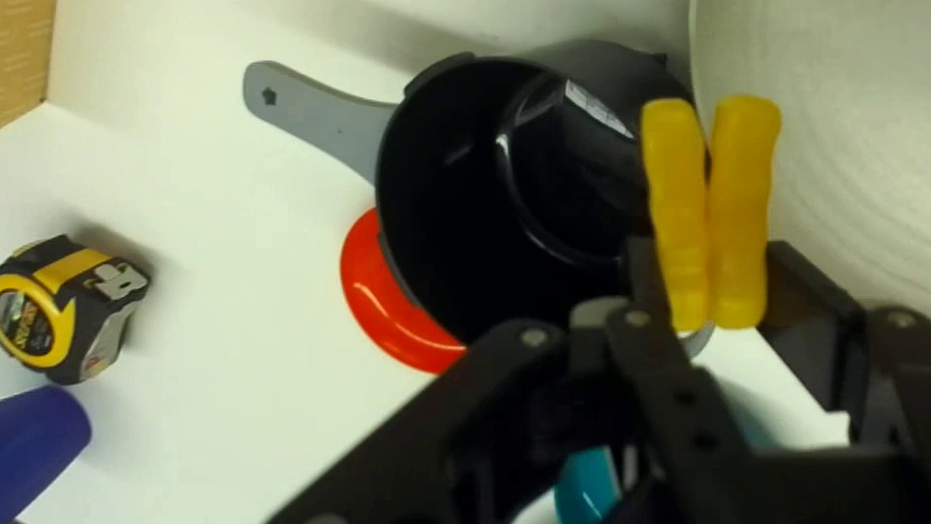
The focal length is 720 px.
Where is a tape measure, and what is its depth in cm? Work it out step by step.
Pixel: (66, 292)
Opposite edges: (30, 368), (84, 246)
Size in pixels = √((84 - 30)² + (368 - 246)²) = 133 px
Actual size ≈ 7.5 cm
Depth = focal length · actual size / size in pixels = 720 · 7.5 / 133 = 40.6 cm
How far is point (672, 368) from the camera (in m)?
0.106
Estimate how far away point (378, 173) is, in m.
0.258
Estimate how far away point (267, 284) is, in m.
0.397
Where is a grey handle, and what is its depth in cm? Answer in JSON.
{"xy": [328, 117], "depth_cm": 27.2}
